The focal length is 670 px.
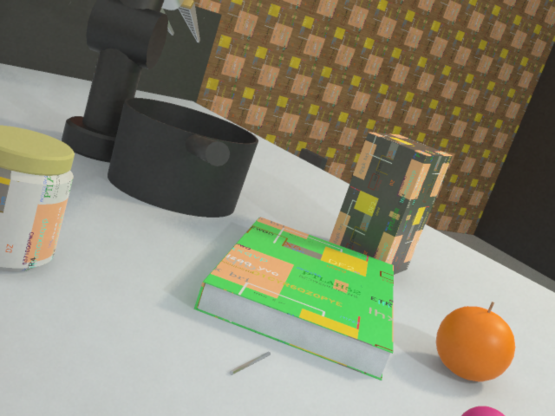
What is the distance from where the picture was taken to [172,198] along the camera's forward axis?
0.771m

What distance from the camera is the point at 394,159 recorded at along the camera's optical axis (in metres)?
0.752

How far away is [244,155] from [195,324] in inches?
12.27

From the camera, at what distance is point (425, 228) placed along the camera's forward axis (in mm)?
1116

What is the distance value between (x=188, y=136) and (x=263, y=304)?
0.906ft

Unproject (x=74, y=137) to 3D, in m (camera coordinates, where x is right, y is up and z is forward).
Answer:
(-0.264, 0.092, 0.872)

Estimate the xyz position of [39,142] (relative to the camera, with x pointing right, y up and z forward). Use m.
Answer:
(-0.185, 0.051, 0.522)

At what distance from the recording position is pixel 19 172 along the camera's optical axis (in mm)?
487

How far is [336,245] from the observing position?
76.2 centimetres

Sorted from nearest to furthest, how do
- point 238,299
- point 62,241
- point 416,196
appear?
point 238,299
point 62,241
point 416,196

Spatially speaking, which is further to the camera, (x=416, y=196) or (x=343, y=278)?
(x=416, y=196)

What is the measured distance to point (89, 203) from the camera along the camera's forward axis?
0.714 metres

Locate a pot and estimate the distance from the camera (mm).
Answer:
(169,164), 759 mm

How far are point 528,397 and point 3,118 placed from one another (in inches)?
29.37

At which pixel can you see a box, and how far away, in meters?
[389, 198], 0.757 meters

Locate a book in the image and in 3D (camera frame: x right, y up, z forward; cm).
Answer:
(305, 295), at (2.5, -7.7, 58.6)

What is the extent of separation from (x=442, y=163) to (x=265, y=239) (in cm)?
24.2

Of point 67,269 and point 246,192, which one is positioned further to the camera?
point 246,192

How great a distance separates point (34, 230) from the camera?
0.505 metres

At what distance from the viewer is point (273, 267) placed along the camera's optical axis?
0.629 m
